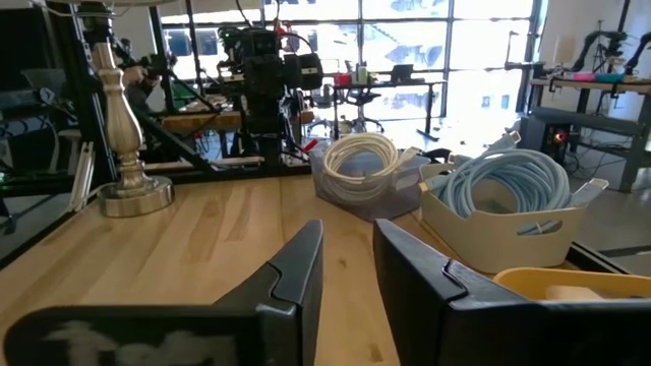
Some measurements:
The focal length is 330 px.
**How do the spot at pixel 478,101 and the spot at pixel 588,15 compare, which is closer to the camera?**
The spot at pixel 588,15 is closer to the camera.

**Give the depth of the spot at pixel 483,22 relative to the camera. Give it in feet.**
I'd say 13.6 feet.

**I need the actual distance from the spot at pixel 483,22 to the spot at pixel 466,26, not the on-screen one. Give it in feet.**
roughly 0.7 feet

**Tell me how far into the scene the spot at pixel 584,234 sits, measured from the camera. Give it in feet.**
Maybe 6.9 feet.

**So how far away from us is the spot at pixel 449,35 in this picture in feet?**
Approximately 13.8 feet.

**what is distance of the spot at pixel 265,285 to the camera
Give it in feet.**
Roughly 0.2 feet from the viewpoint.

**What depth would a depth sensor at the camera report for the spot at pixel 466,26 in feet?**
It's roughly 13.7 feet from the lens.

